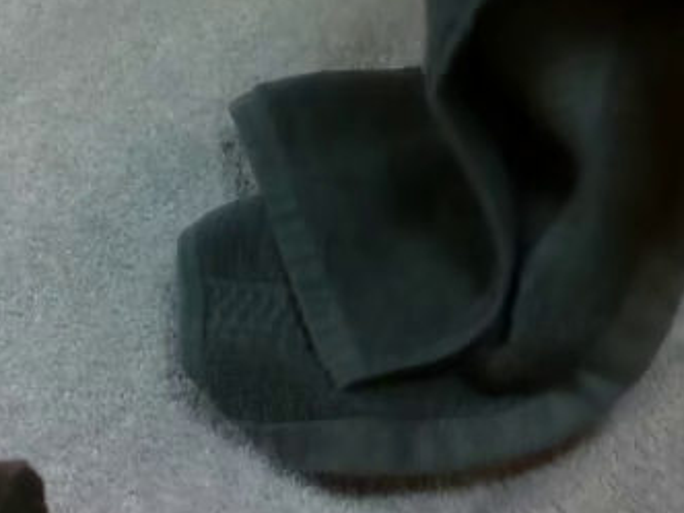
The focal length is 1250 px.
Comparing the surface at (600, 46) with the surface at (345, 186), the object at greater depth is the surface at (345, 186).
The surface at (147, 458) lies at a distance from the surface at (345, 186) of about 12 centimetres.
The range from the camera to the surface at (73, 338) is 43 centimetres.
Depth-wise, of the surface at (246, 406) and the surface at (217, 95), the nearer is the surface at (246, 406).
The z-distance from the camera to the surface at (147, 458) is 40 centimetres.
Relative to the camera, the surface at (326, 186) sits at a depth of 45 centimetres.
